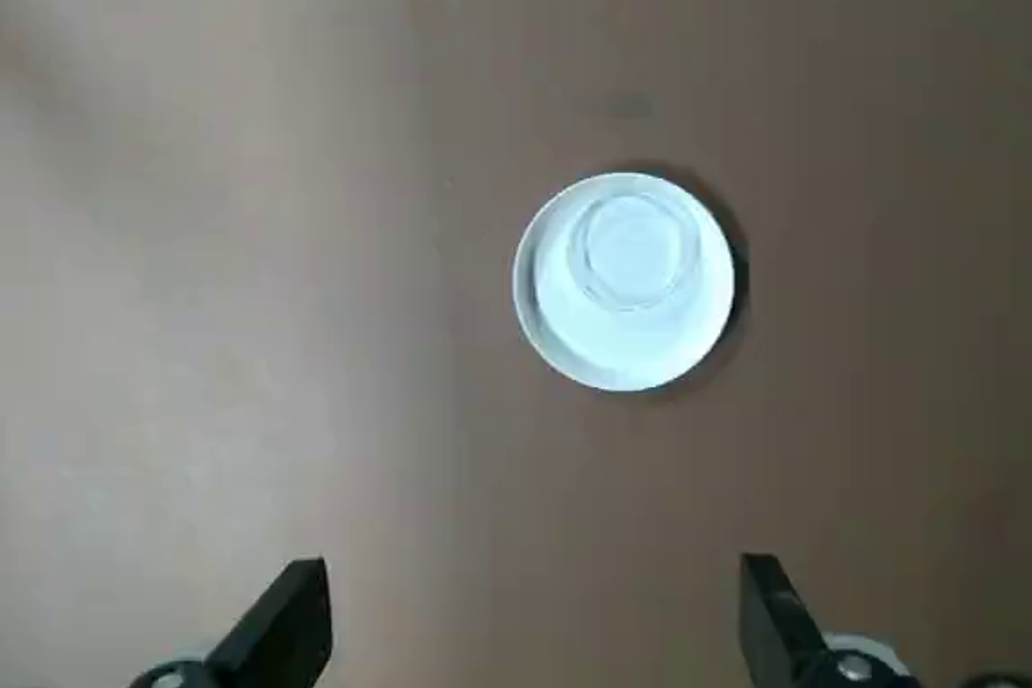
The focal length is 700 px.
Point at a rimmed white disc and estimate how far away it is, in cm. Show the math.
Location: (622, 269)
Edge pixels: (514, 281), (733, 281)
Span in the image = 733 - 514 = 219 px
Actual span ≈ 18.7 cm
Distance from the camera = focal length · actual span / span in the image = 700 · 18.7 / 219 = 59.8 cm
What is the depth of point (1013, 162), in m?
0.582
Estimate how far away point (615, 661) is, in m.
0.662
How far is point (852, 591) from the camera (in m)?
0.645
